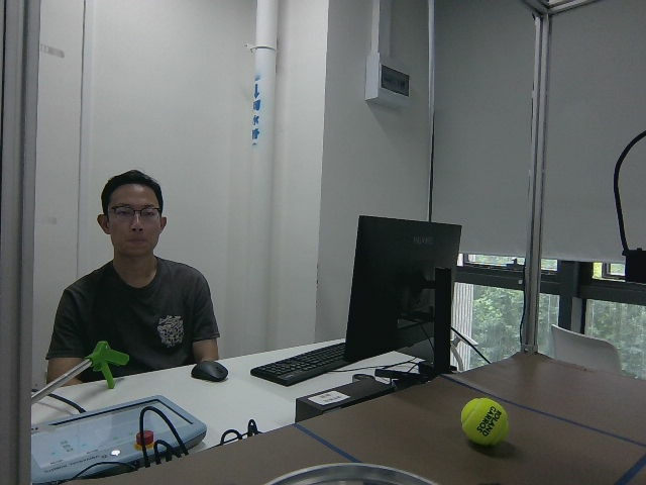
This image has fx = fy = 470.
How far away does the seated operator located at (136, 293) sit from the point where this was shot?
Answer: About 1459 millimetres
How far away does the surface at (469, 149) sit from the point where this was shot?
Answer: About 2822 millimetres
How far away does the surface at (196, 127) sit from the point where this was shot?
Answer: About 2618 millimetres
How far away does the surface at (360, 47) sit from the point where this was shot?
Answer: About 2545 millimetres
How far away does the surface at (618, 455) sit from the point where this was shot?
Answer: About 686 millimetres
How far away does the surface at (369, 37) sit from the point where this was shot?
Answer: About 2591 millimetres
